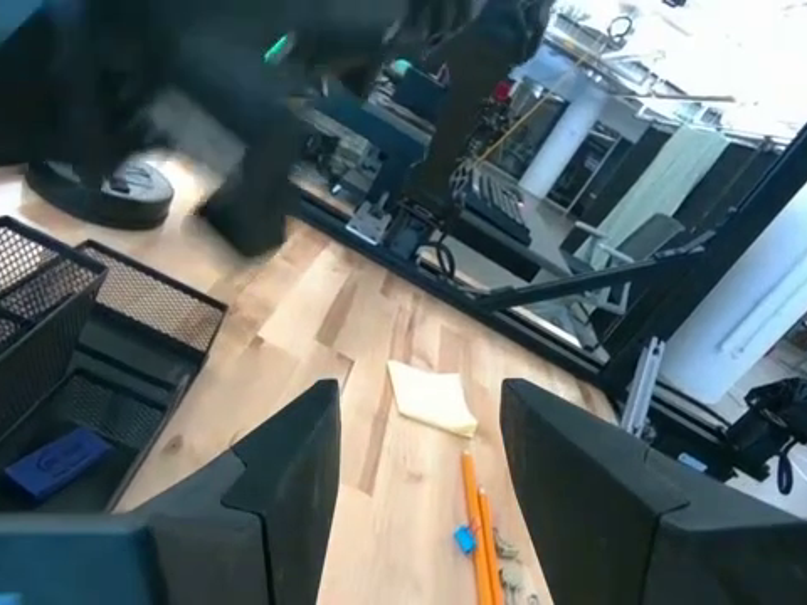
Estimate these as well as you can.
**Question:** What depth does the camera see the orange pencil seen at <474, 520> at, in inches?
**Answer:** 15.5in from the camera.

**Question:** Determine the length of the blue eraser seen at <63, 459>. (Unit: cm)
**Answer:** It's 4.3cm long.

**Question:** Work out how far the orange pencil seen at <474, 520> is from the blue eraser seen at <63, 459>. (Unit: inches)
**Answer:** Approximately 10.7in.

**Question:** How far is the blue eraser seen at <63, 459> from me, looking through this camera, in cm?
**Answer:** It's about 26.1cm away.

